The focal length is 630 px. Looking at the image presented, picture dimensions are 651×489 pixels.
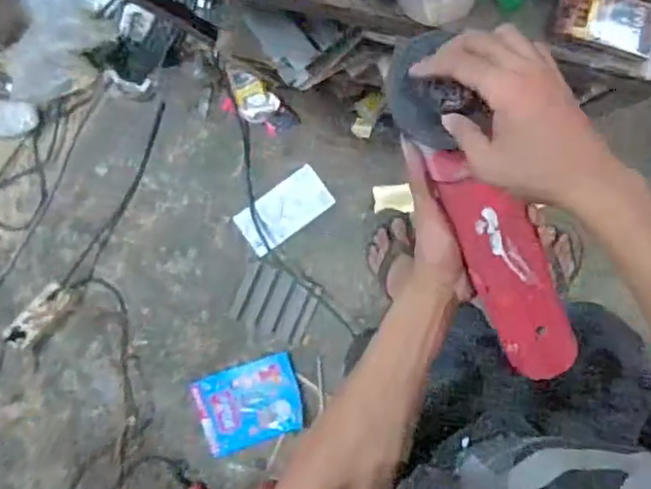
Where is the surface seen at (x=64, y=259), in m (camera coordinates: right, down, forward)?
(-0.559, 0.019, 1.551)

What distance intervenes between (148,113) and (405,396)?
1.17 metres

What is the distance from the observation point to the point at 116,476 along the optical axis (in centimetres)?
162.0

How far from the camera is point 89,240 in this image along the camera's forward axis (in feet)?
5.06

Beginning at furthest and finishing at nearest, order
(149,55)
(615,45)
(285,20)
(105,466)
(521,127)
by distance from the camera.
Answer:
(105,466) > (149,55) > (285,20) > (615,45) > (521,127)

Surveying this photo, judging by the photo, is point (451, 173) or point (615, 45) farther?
point (615, 45)

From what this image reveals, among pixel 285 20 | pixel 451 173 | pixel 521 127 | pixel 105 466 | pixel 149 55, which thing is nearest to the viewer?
pixel 521 127

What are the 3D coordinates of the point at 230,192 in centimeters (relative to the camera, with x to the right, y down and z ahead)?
(-20.1, -12.2, 147.4)

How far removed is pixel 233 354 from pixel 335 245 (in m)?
0.33

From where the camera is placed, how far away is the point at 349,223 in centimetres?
144.9

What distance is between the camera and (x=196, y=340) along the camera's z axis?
153.1 centimetres

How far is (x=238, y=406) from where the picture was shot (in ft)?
5.03

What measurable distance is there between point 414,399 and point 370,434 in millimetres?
44

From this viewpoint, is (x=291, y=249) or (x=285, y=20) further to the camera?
(x=291, y=249)

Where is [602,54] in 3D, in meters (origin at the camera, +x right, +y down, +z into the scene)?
(0.289, -0.197, 0.599)

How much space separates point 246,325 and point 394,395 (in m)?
1.03

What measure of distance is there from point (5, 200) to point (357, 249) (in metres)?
0.81

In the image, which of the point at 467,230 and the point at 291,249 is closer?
the point at 467,230

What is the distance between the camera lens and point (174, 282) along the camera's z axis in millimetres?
1529

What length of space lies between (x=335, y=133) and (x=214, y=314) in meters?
0.48

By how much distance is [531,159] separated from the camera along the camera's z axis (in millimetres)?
378

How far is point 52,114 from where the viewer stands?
153.3cm

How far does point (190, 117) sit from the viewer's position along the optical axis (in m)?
1.47
